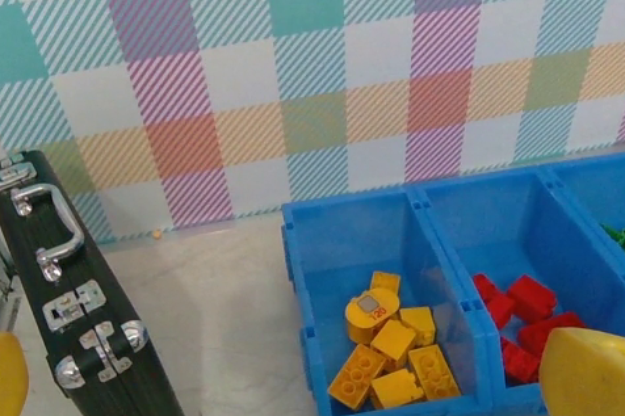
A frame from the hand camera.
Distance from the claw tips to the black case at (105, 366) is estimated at 0.298 metres.
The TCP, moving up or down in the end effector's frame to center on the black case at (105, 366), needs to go 0.203 metres down.
